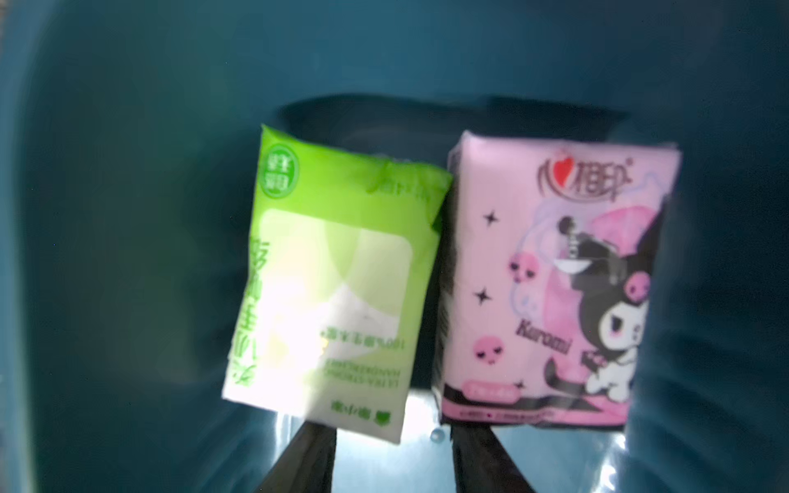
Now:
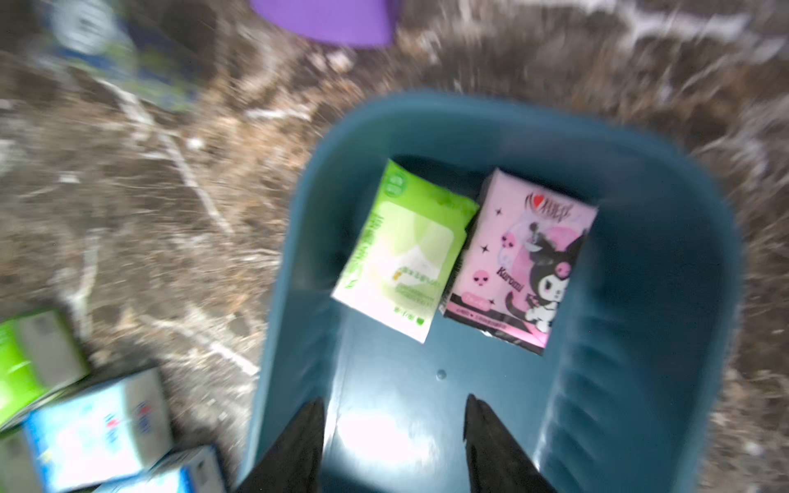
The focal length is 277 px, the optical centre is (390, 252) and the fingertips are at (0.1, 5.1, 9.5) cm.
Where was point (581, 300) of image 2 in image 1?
[663, 310]
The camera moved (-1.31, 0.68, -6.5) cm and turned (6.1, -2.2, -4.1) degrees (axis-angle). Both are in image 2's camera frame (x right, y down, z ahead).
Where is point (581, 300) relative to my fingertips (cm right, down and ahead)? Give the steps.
In image 1: (663, 310)
Lens distortion: small
Without the rotation = (663, 310) rotated by (-6.1, 2.2, 4.1) degrees = (688, 366)
Parallax in x = 688 − 581 = 107 px
Pixels from centre = 688 − 390 = 298 px
Depth = (focal length × move right − pixels from centre × move ahead) / parallax = (277 × (-1.31) − 298 × (-6.5)) / 107 = (-362.87 − (-1937)) / 107 = 1574.13 / 107 = 14.7 cm
Right of the camera ≈ 10.1 cm
Down from the camera ≈ 2.4 cm
From the fingertips = (right, down, depth) − fingertips = (10.1, 2.4, 14.7) − (0.1, 5.1, 9.5) = (10.0, -2.7, 5.2) cm
If I closed now, would that point be between the fingertips? no
